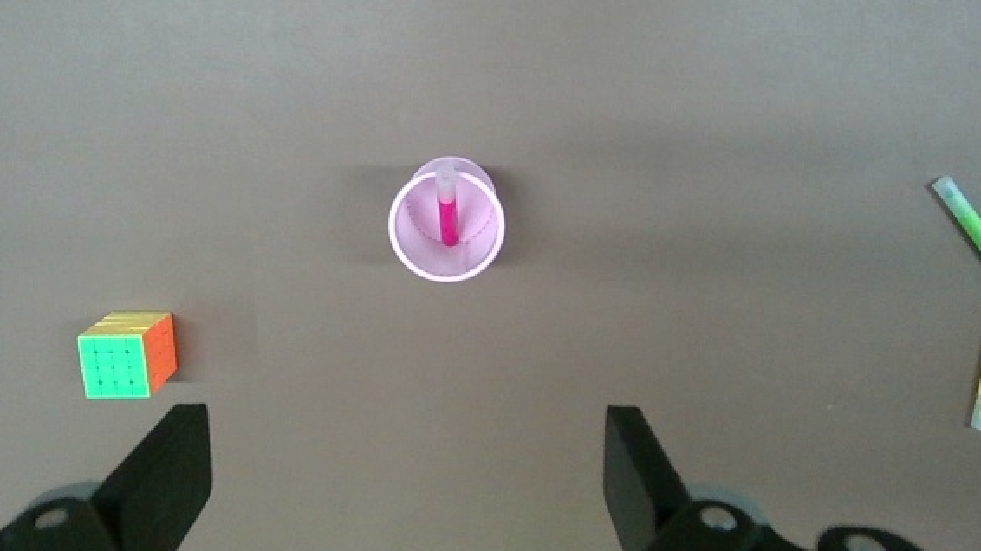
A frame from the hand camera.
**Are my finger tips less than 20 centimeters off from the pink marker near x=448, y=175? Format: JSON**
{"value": false}

